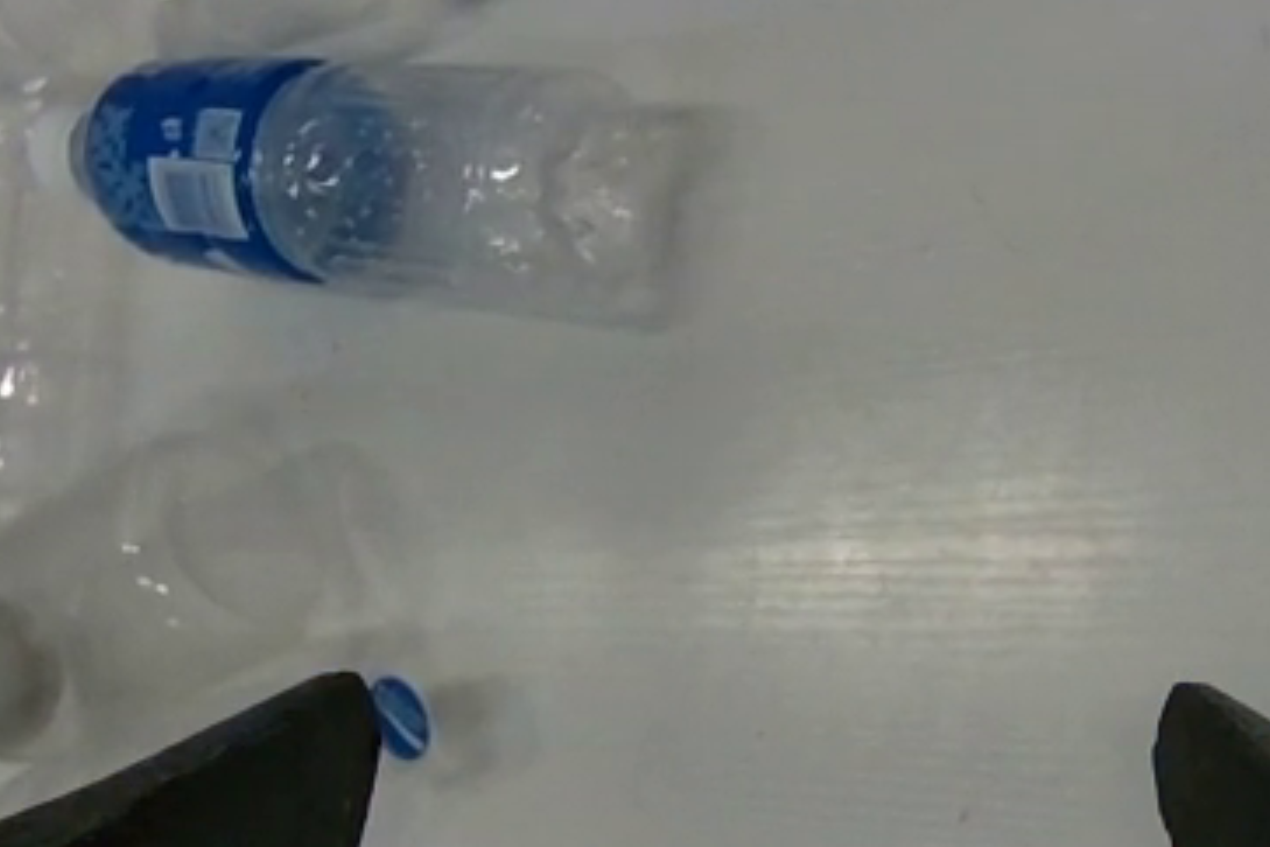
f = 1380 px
The distance from the camera to the bottle at (x=505, y=190) is 39.9 centimeters.
The bottle at (x=505, y=190) is approximately 6.8 centimeters in width.
